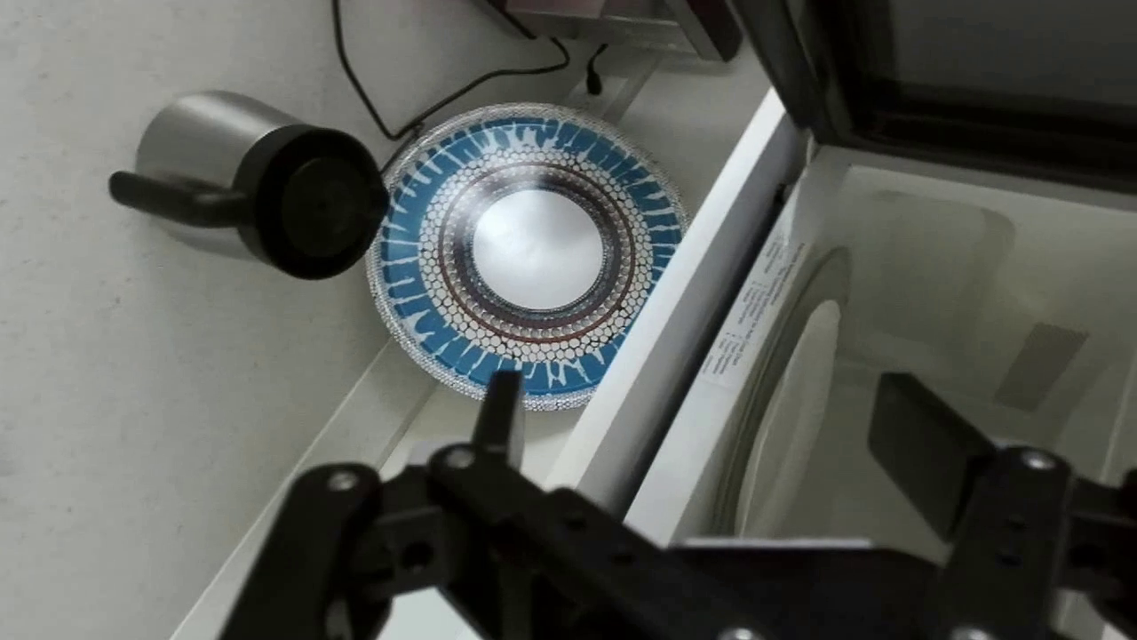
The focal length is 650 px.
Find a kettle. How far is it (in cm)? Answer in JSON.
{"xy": [258, 185], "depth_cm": 50.9}
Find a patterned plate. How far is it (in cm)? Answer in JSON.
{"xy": [535, 225], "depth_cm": 86.0}
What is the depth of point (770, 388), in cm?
41.3
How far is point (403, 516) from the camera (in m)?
0.110
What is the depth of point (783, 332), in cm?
42.5
